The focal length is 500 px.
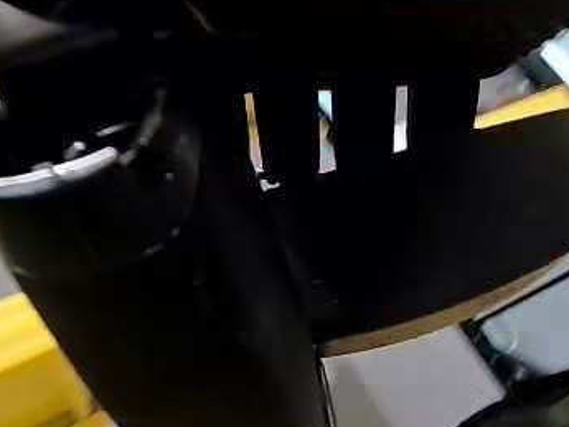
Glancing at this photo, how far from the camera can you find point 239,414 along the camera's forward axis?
6.7cm

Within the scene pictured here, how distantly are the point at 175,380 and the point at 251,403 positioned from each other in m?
0.011

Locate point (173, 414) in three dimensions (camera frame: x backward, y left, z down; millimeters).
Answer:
(-67, 15, 28)

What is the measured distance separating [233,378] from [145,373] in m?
0.011

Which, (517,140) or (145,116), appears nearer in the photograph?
(145,116)

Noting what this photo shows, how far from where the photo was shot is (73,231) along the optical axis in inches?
2.11

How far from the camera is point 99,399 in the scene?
0.223 feet

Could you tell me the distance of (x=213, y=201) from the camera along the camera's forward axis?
2.28 inches

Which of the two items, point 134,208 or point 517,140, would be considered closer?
point 134,208

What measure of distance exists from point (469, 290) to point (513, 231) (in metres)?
0.014

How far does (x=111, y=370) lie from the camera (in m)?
0.064

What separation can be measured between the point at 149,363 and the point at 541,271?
0.070m

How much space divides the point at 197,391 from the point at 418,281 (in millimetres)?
40

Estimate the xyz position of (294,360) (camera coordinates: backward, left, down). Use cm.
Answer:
(-6.8, -0.1, 2.1)

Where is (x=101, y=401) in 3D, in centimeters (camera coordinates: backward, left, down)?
(-6.9, 2.6, 2.6)

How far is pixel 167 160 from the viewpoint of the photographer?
0.179ft

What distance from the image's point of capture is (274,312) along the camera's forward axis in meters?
0.065

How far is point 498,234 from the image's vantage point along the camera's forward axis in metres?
0.087

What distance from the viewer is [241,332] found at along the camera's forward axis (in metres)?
0.061

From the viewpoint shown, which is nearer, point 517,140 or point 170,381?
point 170,381
